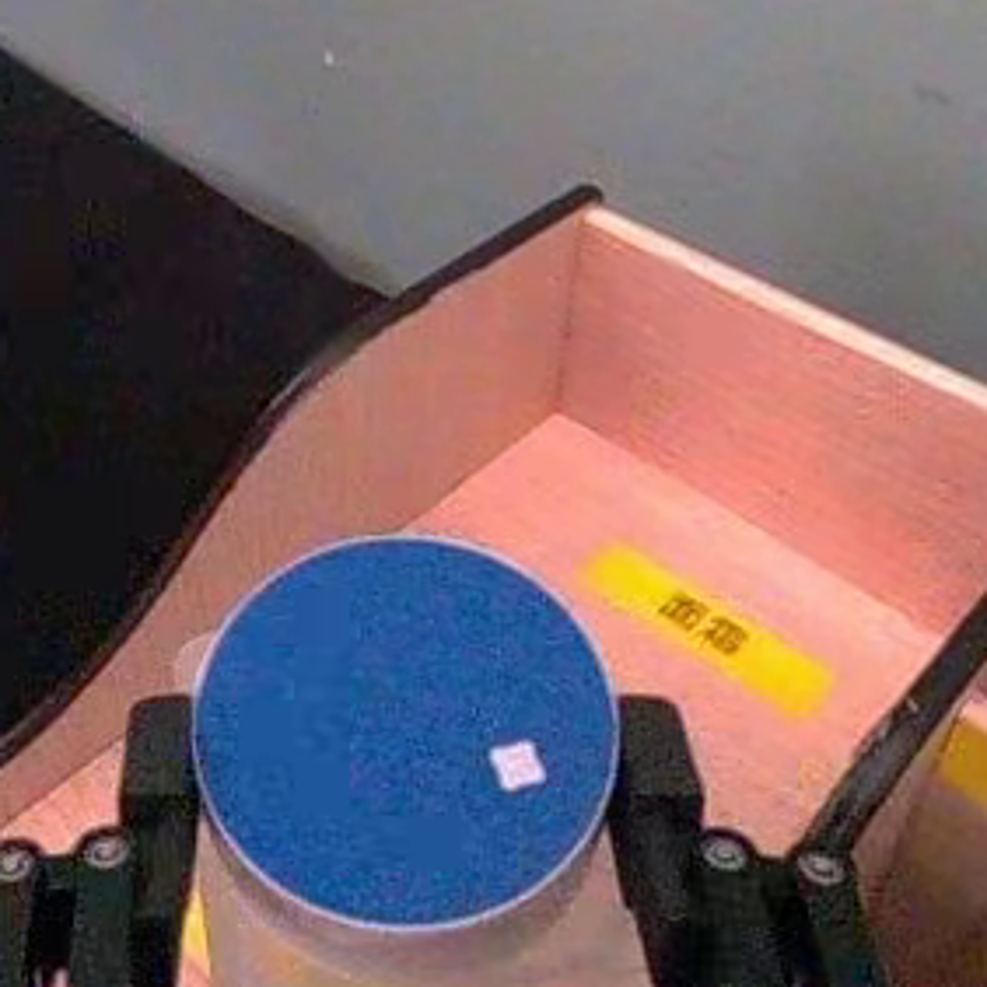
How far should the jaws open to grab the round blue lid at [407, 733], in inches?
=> ~1.8 inches
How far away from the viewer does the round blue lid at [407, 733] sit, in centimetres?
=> ~14.7 centimetres
